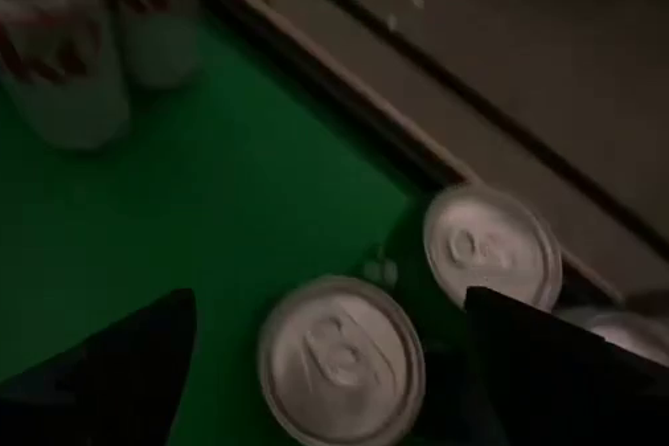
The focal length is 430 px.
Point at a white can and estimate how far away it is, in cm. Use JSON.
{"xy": [45, 29], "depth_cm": 19.2}
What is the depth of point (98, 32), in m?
0.213
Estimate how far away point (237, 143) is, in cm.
30.2
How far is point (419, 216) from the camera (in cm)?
15.9
